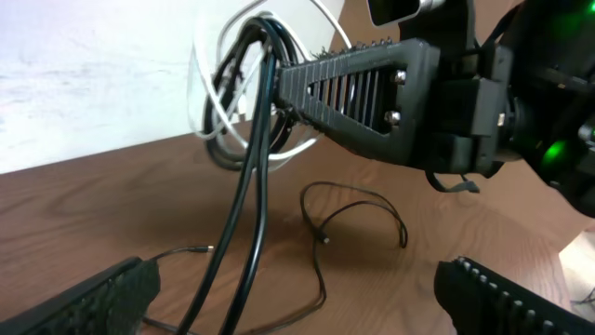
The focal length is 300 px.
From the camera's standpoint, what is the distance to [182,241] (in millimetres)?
421

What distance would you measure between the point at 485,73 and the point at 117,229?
44.2cm

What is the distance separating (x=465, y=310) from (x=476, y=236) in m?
0.708

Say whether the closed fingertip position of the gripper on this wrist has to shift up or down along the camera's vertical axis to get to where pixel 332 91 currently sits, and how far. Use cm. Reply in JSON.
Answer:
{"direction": "up", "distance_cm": 7.0}

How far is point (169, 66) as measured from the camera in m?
0.541

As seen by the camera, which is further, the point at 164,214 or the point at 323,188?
the point at 323,188

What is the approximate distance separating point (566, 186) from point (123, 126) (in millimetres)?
591

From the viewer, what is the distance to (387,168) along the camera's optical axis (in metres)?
0.845

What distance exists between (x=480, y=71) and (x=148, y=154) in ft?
1.813

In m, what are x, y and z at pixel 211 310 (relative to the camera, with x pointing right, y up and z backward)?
(-0.104, -0.167, -0.352)

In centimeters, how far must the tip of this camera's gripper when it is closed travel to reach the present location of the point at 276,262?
36.3

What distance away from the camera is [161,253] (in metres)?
0.394

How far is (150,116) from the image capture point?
1.839 feet

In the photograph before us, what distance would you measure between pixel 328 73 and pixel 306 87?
0.041 feet

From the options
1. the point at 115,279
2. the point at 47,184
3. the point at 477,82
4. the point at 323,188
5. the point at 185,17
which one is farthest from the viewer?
the point at 323,188

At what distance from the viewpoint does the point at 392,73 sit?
0.149m

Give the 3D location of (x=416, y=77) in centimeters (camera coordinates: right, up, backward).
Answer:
(5.7, 4.4, -14.8)

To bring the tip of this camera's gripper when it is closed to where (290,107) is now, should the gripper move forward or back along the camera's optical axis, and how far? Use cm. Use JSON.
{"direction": "forward", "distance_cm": 4.5}

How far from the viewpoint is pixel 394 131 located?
0.150 meters

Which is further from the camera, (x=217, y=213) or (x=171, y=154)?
(x=171, y=154)

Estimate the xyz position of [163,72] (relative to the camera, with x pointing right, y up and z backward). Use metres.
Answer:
(-0.244, 0.170, -0.536)

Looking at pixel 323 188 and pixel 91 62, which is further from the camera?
pixel 323 188

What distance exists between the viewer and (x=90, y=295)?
0.229 feet

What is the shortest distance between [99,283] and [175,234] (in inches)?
15.01

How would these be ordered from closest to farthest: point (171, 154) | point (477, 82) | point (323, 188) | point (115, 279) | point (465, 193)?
point (115, 279)
point (477, 82)
point (171, 154)
point (323, 188)
point (465, 193)

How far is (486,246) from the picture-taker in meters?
0.666

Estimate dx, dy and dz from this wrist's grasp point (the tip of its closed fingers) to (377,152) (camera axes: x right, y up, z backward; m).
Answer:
(0.040, 0.041, -0.055)
